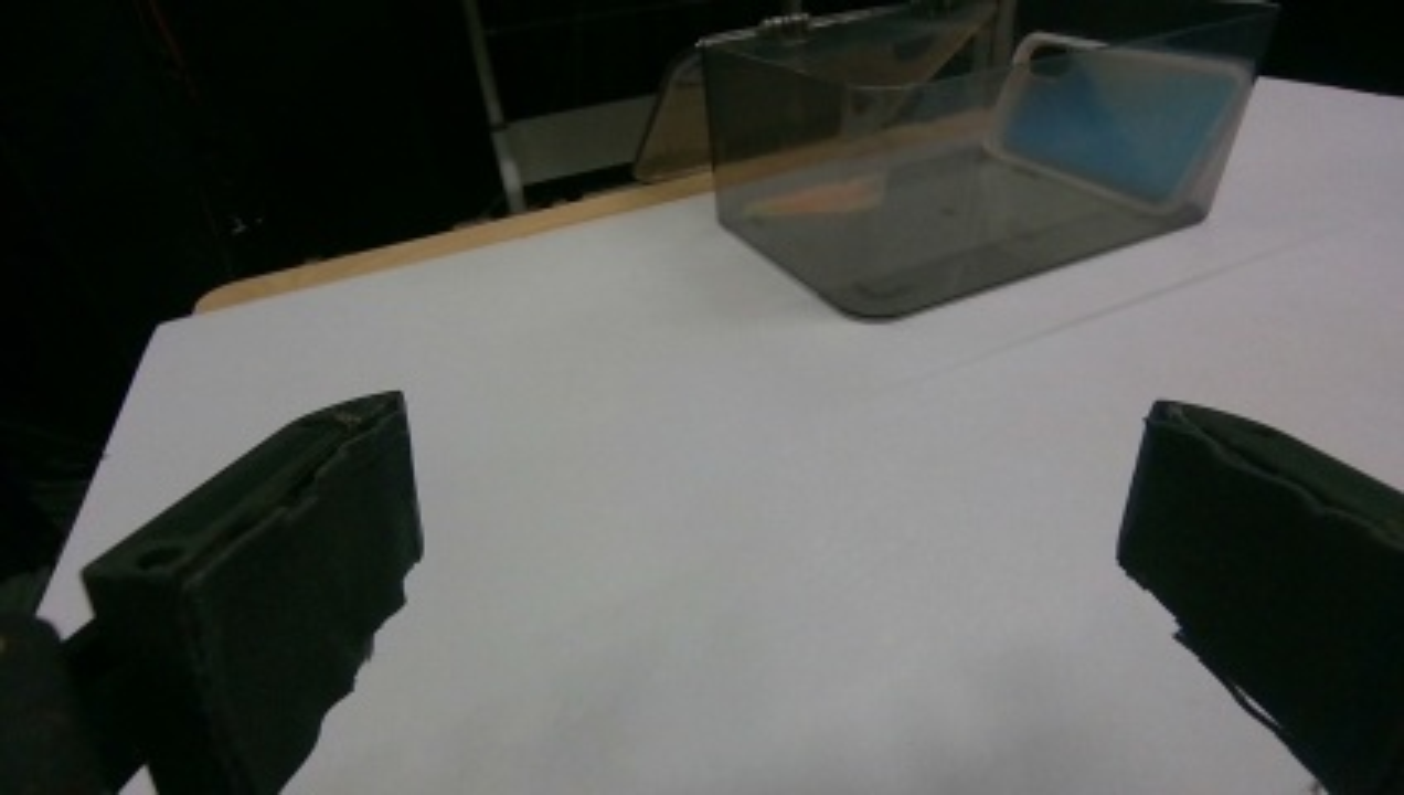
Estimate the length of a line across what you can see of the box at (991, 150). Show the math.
True size ≈ 25.6 cm
Opposite edges: (717, 178), (1238, 126)
Size in the image = √((1238 - 717)² + (178 - 126)²) = 524 px
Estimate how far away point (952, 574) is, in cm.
20.3
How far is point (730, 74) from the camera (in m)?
0.354
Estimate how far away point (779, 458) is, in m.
0.251
